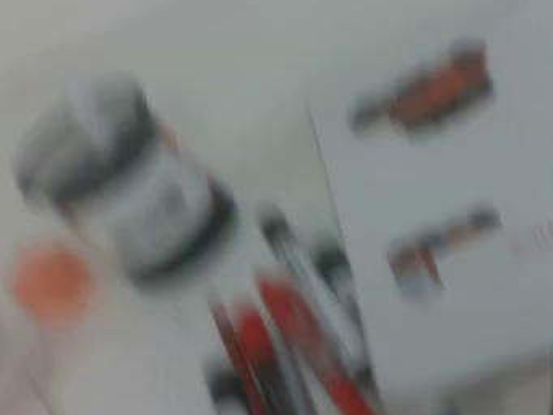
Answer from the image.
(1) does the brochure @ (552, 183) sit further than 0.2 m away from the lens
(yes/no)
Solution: yes
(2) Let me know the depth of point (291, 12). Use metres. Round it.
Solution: 0.76
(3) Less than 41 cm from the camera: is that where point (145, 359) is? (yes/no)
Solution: no
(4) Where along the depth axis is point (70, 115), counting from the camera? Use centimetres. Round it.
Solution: 53
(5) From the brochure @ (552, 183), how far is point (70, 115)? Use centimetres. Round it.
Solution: 25
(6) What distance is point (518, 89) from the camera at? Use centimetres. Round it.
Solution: 54
